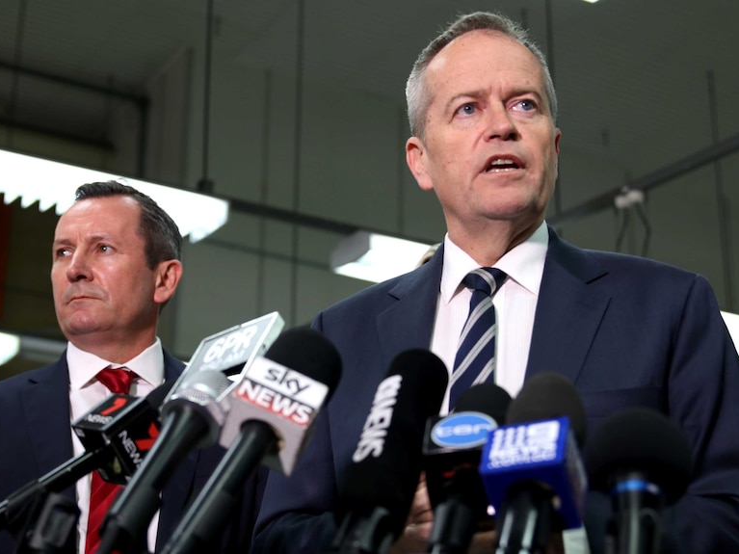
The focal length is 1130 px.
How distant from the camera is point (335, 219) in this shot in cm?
873

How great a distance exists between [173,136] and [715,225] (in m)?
4.52

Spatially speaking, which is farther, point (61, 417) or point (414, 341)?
point (61, 417)

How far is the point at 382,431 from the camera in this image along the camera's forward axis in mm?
1100

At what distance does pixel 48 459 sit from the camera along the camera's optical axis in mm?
2221

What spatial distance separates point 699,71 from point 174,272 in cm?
585

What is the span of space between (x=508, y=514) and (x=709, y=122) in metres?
7.78

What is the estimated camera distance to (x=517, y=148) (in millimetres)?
1783

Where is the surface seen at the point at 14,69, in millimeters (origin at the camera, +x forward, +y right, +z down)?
(8195, -2574, -1504)

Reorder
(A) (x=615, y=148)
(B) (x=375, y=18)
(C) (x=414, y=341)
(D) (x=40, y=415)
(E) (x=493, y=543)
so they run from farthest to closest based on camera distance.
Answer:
(A) (x=615, y=148) → (B) (x=375, y=18) → (D) (x=40, y=415) → (C) (x=414, y=341) → (E) (x=493, y=543)

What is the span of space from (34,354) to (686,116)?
5362 millimetres

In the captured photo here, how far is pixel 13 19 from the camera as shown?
762 cm

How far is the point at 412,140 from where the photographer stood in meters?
2.00

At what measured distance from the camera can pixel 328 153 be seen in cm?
879

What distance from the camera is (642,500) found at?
0.95 metres

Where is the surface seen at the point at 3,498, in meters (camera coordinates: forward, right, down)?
(2.14, -0.69, 0.42)

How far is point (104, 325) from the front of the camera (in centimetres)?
246

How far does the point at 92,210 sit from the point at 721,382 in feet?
5.10

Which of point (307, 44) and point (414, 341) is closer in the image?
point (414, 341)

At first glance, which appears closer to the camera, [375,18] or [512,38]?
[512,38]

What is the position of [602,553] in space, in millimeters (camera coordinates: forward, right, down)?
(1388, 286, 339)

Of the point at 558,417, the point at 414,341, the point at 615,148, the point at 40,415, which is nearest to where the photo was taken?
the point at 558,417

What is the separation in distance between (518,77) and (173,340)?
6902 mm
